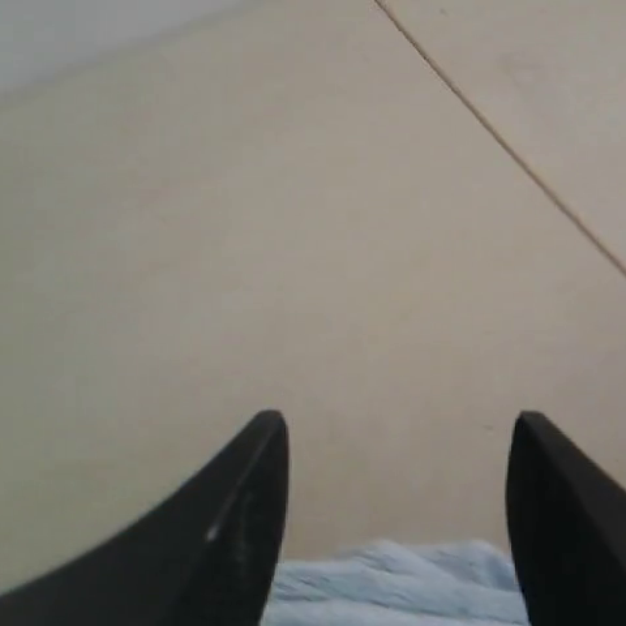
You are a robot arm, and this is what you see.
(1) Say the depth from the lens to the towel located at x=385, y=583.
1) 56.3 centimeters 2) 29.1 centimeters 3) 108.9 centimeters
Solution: 2
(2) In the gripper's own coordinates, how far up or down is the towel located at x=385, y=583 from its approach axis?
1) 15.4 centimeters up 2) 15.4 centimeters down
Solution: 2
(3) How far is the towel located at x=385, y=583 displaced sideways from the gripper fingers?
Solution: 0.8 centimeters left.
